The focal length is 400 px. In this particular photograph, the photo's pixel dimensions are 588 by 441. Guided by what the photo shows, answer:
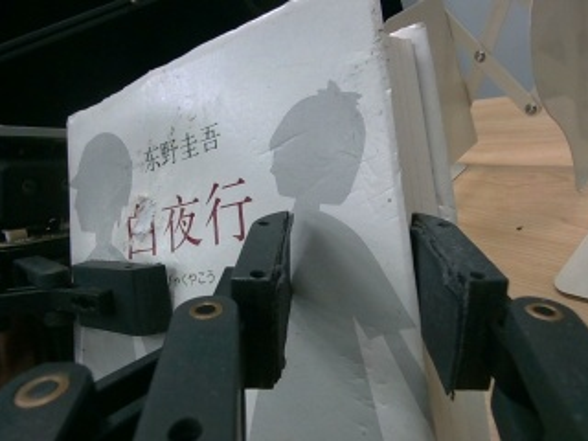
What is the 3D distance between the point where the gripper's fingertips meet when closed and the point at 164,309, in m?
0.064

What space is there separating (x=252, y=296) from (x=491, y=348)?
44 mm

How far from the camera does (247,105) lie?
0.415 feet

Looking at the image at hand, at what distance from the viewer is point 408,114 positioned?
10.7 centimetres

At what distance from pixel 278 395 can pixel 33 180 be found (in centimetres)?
17.5

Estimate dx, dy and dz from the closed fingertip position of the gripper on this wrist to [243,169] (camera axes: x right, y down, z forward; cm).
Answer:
(-3.0, -2.2, 1.3)

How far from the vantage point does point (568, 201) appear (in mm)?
269

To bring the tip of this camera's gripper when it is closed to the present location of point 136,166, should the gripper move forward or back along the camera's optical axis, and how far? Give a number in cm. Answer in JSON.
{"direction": "forward", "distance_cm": 5.6}

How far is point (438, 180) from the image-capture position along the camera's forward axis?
0.118 m

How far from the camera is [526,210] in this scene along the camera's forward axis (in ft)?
0.924

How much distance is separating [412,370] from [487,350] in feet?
0.073

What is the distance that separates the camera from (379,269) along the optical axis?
9.3cm

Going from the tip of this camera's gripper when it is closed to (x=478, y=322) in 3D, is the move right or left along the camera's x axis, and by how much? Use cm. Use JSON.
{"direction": "right", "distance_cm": 1.9}

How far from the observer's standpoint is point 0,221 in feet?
0.645

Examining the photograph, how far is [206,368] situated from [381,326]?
1.95 inches

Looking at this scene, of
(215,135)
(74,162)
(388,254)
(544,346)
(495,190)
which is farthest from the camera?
(495,190)

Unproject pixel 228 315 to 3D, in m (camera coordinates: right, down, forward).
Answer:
(-0.011, 0.016, 0.067)

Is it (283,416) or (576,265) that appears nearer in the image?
(283,416)

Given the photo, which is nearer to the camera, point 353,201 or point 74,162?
point 353,201

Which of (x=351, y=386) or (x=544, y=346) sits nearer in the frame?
(x=544, y=346)

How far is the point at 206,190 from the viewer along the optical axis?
0.445 ft

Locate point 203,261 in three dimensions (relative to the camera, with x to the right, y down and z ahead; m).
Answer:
(-0.029, 0.013, 0.130)

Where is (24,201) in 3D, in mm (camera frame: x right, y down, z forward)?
(-133, -10, 204)

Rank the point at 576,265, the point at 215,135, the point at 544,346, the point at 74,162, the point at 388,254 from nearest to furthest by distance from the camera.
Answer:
the point at 544,346
the point at 388,254
the point at 215,135
the point at 74,162
the point at 576,265

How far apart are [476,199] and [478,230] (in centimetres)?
4.5

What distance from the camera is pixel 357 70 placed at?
0.316 feet

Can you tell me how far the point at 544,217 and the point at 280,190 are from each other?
235 mm
